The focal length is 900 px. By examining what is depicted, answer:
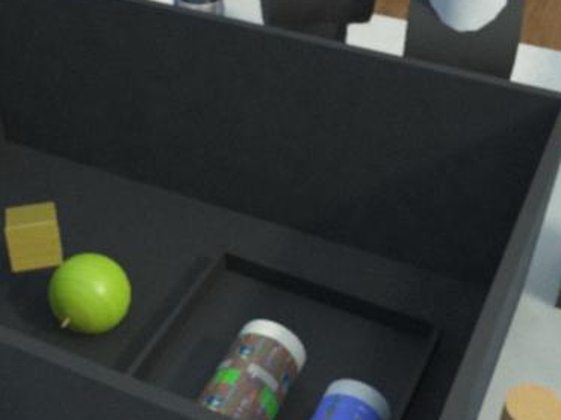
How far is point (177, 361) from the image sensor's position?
0.774 meters

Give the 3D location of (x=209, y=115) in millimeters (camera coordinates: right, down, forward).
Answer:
(-69, -91, 869)

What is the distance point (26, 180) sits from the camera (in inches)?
38.02

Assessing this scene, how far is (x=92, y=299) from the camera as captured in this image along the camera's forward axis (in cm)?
75.4

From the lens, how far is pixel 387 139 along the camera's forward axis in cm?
80.1

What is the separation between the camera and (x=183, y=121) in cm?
88.8

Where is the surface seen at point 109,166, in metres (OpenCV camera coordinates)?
(-0.187, -0.047, 0.973)

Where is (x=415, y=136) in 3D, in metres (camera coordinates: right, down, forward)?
(0.116, -0.063, 0.787)

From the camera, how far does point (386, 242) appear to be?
87.4 cm

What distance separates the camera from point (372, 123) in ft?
2.613

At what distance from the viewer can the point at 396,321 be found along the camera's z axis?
0.804 meters

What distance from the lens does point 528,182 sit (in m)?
0.768

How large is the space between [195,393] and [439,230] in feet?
0.891
